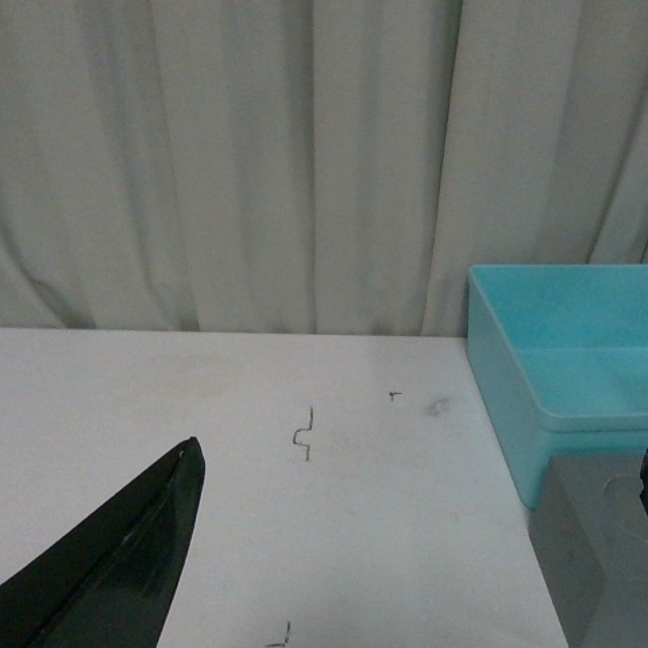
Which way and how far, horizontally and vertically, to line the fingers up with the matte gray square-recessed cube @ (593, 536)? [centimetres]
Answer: right: 11.7 centimetres; down: 17.4 centimetres
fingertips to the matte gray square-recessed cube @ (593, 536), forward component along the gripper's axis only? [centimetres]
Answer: 12.0 centimetres
